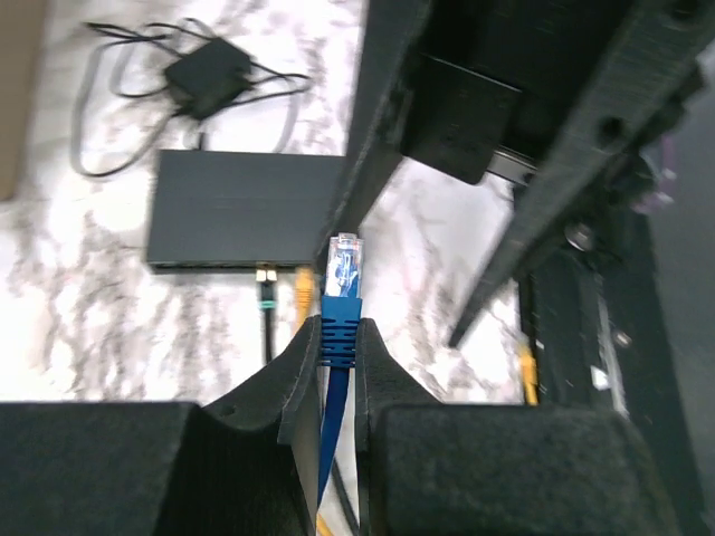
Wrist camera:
Operator: Sanity check: how long is the small black power adapter at 212,75 really? Roughly is fine.
Robot: 79mm
Operator: What's the depth to the small black power adapter at 212,75? Roughly is fine.
Robot: 379mm
